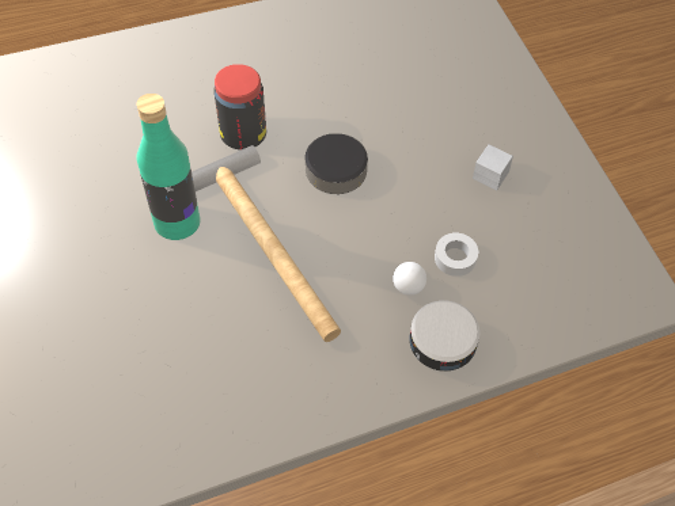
(1) is the camera less than 6 feet away from the bottle at [166, 172]
Answer yes or no.
Solution: Yes.
(2) The can at [444, 335] — depth (feet)? Roughly is fine.
Solution: 4
(3) What distance separates the can at [444, 335] from the cube at [492, 167] (feet)? Roughly is fine.
Solution: 1
(4) Of point [236, 99] and point [299, 27], which lies nearer to the camera?
Solution: point [236, 99]
(5) Quick one: point [238, 194] nearer the lens than point [150, 96]? Answer yes or no.
Solution: No.
